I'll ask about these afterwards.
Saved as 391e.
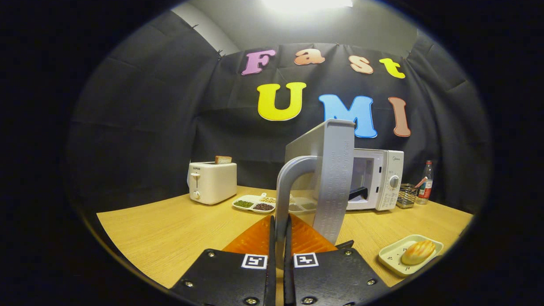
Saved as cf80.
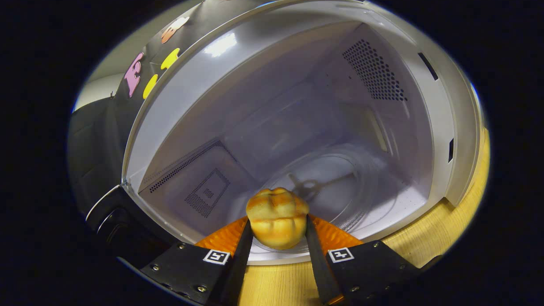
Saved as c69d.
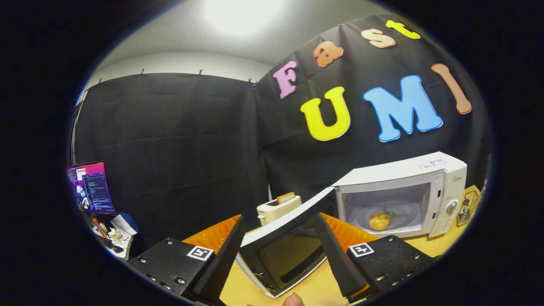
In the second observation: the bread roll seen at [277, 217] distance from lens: 112 mm
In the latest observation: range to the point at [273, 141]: 1040 mm
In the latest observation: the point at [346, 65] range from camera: 565 mm
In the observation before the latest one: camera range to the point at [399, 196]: 99 mm
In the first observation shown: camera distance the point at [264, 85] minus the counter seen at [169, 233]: 648 mm
